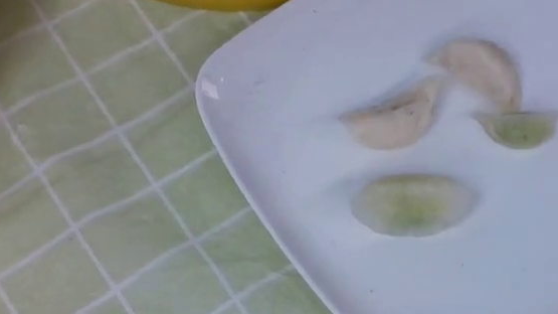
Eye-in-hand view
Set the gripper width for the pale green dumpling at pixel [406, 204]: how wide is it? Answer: 3.3 cm
